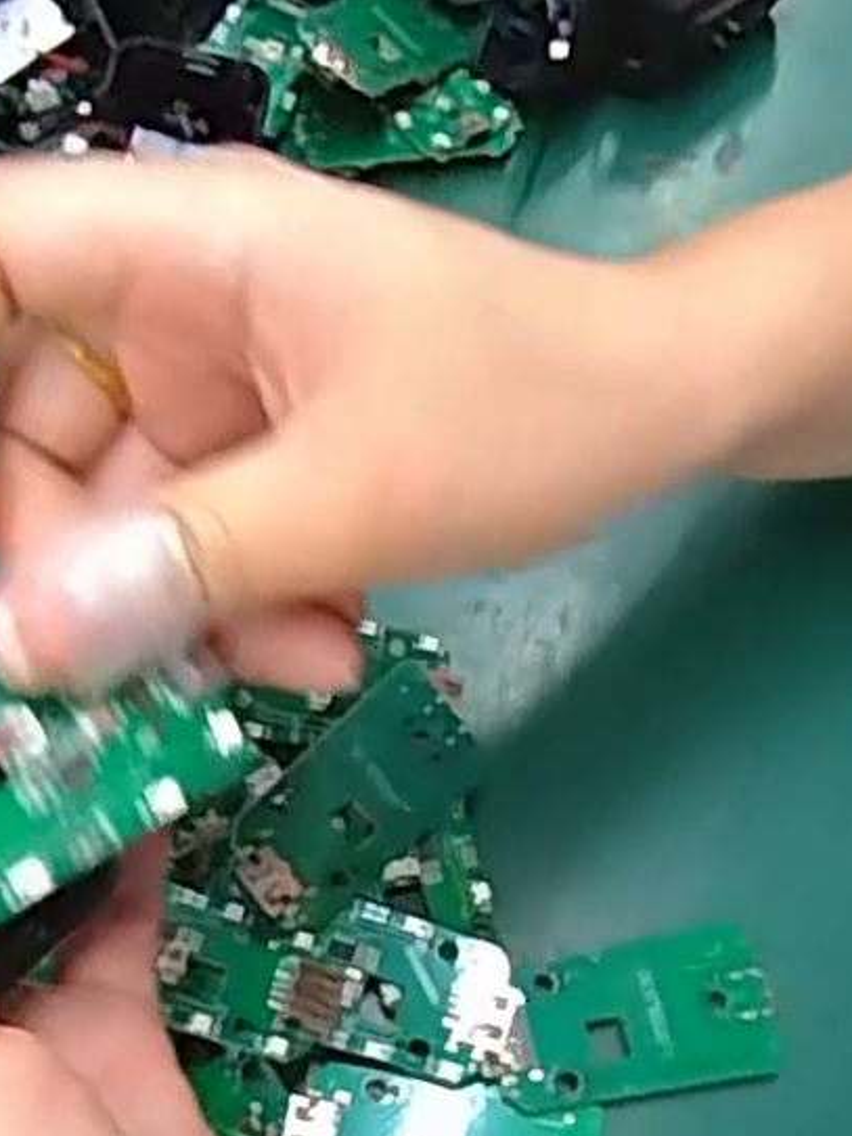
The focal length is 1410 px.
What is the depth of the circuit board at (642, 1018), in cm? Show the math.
Opposite edges: (507, 1082), (779, 1035)
Physical size ≈ 5.8 cm
Size in pixels = sqrt((779 - 507)^2 + (1082 - 1035)^2) = 276 px
Distance from the camera = focal length * physical size / size in pixels = 1410 * 5.8 / 276 = 29.6 cm
